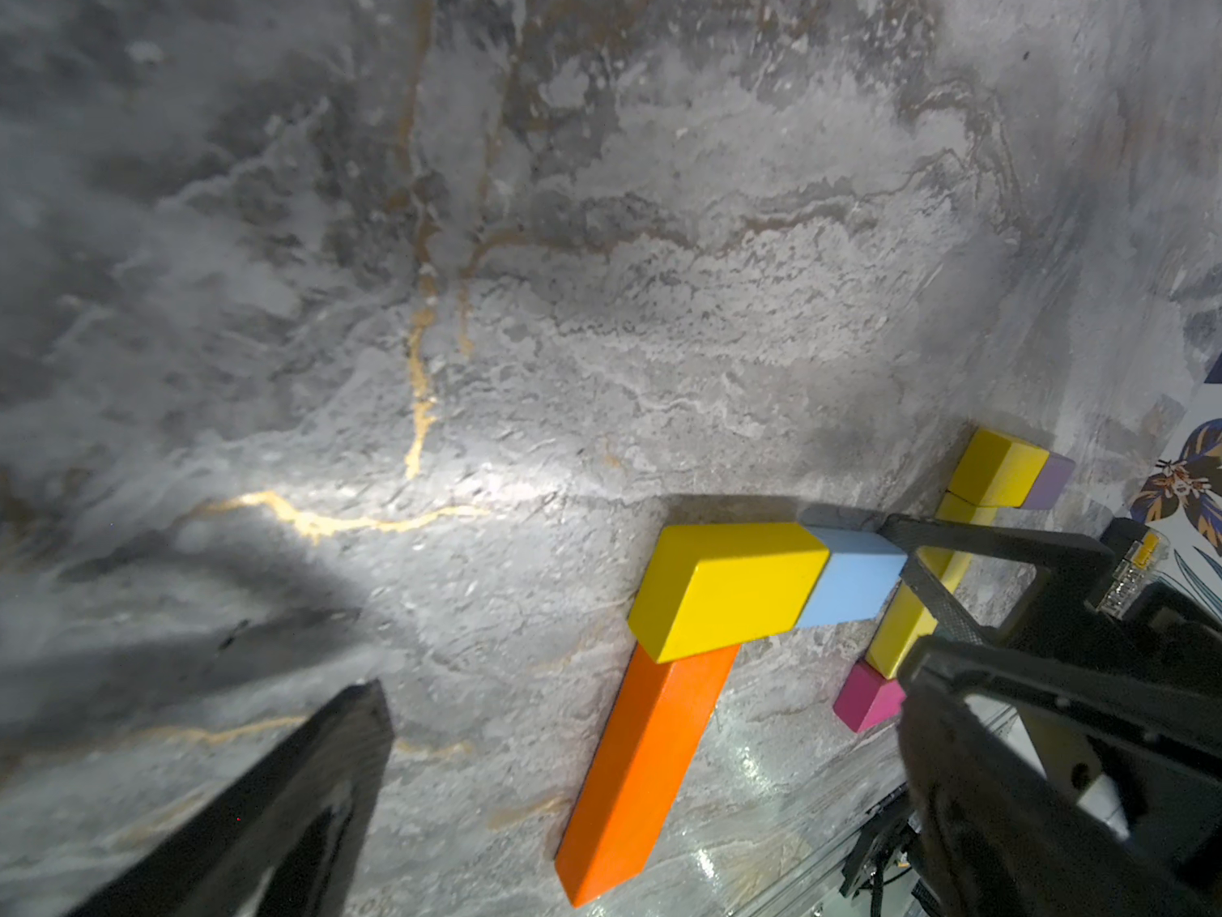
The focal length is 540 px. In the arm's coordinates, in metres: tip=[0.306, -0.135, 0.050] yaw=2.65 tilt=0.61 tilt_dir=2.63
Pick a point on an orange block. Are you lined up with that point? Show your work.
Orange block: at (652, 758)
Spot straight below the gripper: (543, 578)
Error right in the picture ~ 0.023 m
Error up in the picture ~ -0.071 m
Picture right, in the arm's axes = (cos(yaw), sin(yaw)) = (cos(2.65), sin(2.65)) = (-0.882, 0.472)
Picture up, in the arm's axes = (-sin(yaw), cos(yaw)) = (-0.472, -0.882)
Move = error right * picture right + error up * picture up = 0.023 * (-0.882, 0.472) + (-0.071) * (-0.472, -0.882) = (0.013, 0.073) m
Target = tip + move = (0.306, -0.135) + (0.013, 0.073) = (0.319, -0.062) m
Length of the move = sqrt(0.013**2 + 0.073**2) = 0.074 m
Lined up (within 0.02 m)? 0.074 >= 0.02, so no
